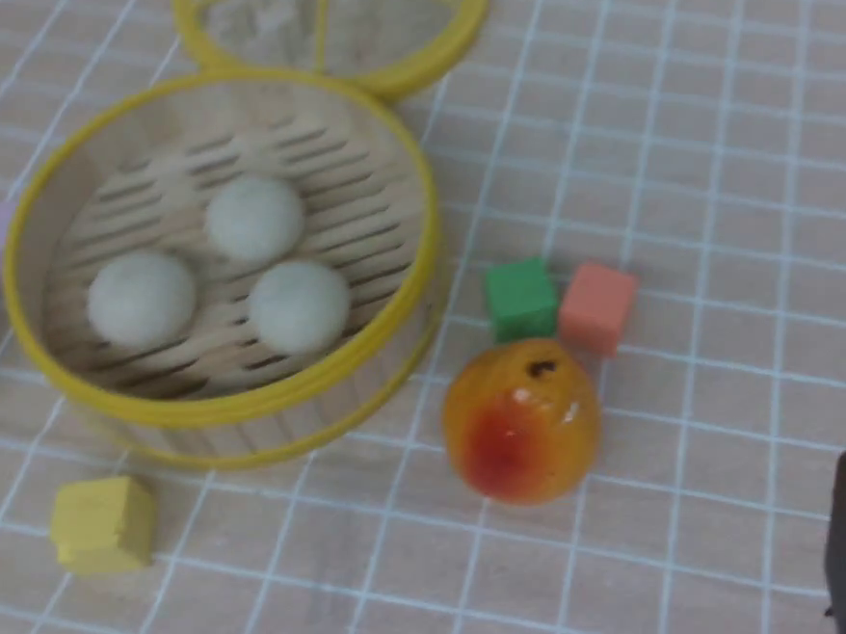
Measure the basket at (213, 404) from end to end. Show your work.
Physical size: about 21.5 cm
Edges: (4, 290), (438, 249)
Size in the image = sqrt((438 - 4)^2 + (290 - 249)^2) = 436 px
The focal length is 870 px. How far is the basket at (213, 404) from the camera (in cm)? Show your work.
Depth = focal length * physical size / size in the image = 870 * 21.5 / 436 = 42.9 cm
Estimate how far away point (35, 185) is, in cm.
47.5
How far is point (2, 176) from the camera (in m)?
0.56
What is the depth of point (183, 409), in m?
0.41
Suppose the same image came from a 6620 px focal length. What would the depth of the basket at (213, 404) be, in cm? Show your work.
Depth = focal length * physical size / size in the image = 6620 * 21.5 / 436 = 326.4 cm
